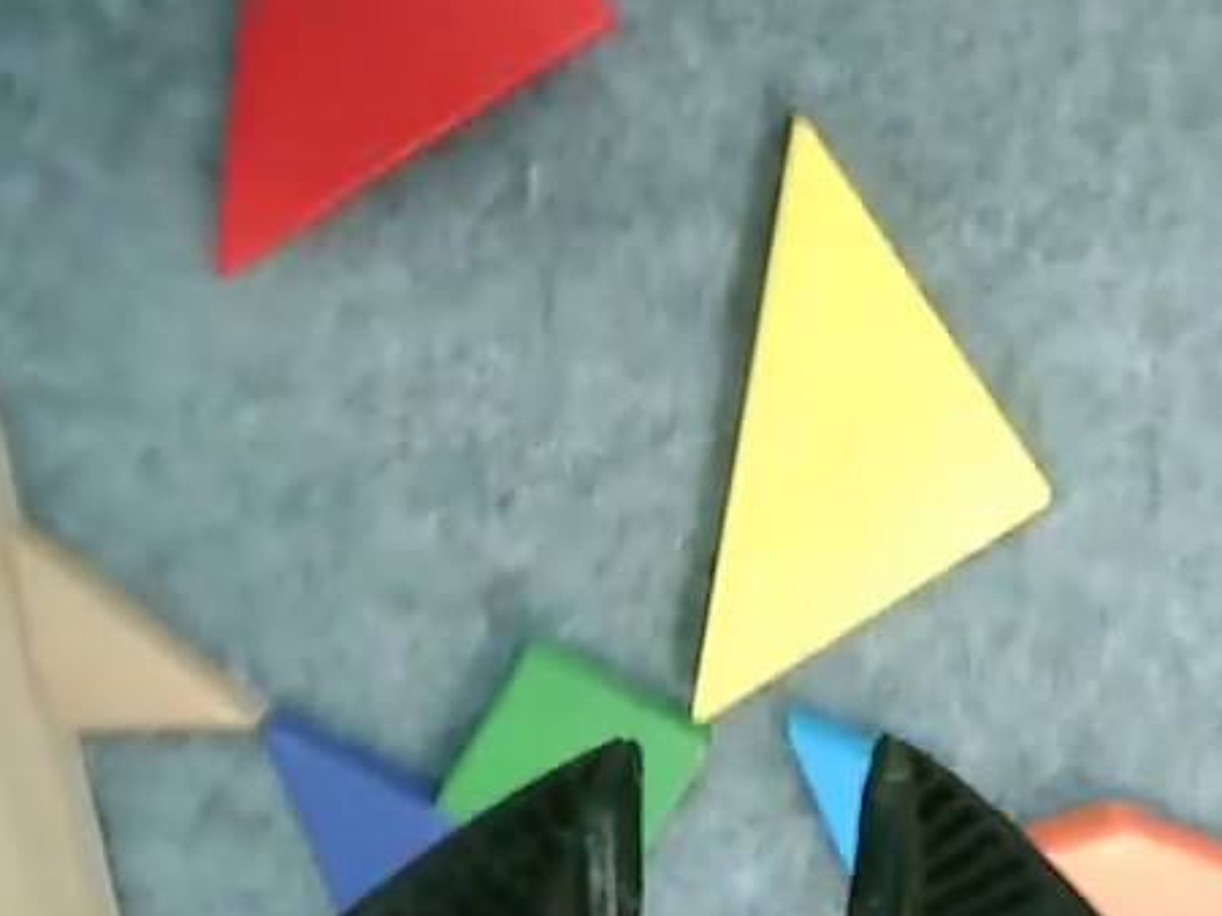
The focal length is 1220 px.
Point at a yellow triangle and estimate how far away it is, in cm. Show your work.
Pixel: (852, 470)
Edges: (741, 418), (1038, 468)
Span in pixels = √((1038 - 741)² + (468 - 418)²) = 301 px
Physical span ≈ 4.6 cm
Distance = focal length · physical span / span in pixels = 1220 · 4.6 / 301 = 18.6 cm
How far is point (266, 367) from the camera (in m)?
0.192
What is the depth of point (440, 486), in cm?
19.9
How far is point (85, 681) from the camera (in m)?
0.201
